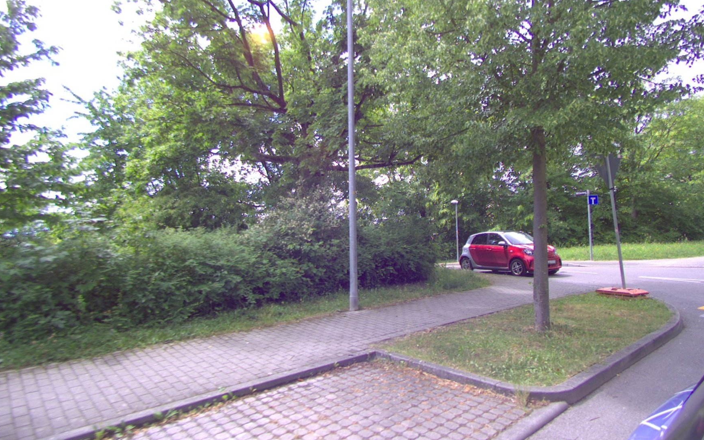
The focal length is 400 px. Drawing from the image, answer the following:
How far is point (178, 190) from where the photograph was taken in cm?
1634

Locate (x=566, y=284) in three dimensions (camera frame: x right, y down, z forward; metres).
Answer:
(5.47, 1.58, 10.52)

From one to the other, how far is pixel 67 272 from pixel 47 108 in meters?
3.38

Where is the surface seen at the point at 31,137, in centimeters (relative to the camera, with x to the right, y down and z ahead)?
(-593, -147, 715)

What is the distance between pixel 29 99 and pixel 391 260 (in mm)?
7255

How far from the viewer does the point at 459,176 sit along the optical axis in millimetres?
6904

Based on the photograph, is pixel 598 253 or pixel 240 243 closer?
pixel 240 243

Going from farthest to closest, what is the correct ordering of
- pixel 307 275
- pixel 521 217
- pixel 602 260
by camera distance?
pixel 521 217 → pixel 602 260 → pixel 307 275

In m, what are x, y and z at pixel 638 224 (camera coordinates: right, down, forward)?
(18.80, 0.29, 27.31)

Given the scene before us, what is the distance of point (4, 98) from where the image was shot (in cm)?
683

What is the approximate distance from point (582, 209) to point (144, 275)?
29614 mm

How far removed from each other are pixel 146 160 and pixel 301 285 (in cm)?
972

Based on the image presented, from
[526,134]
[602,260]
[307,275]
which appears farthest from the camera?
[602,260]

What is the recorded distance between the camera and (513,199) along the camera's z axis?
2839 cm

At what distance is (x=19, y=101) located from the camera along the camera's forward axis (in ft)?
20.0

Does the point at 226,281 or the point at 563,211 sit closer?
the point at 226,281

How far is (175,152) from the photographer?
1484cm

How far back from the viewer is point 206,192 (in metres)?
15.7

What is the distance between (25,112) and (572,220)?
2917 centimetres

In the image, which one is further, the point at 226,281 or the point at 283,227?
the point at 283,227

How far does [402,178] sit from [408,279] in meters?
2.44

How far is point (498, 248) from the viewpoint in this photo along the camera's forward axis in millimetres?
14330

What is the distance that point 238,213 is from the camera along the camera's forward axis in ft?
51.0
